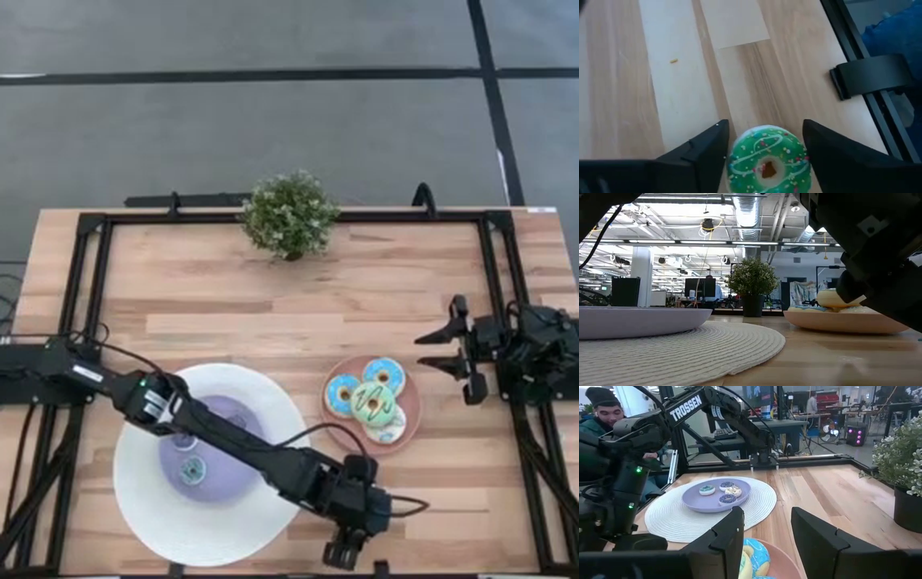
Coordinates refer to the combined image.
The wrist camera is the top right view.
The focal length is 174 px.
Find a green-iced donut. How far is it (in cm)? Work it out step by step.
Pixel: (768, 166)
Endpoints: (728, 159), (809, 159)
Apparent span = 809 - 728 = 81 px
Actual span ≈ 4.4 cm
Depth = focal length · actual span / apparent span = 174 · 4.4 / 81 = 9.5 cm
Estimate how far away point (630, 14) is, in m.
0.097
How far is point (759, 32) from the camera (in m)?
0.106
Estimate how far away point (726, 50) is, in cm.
10.1
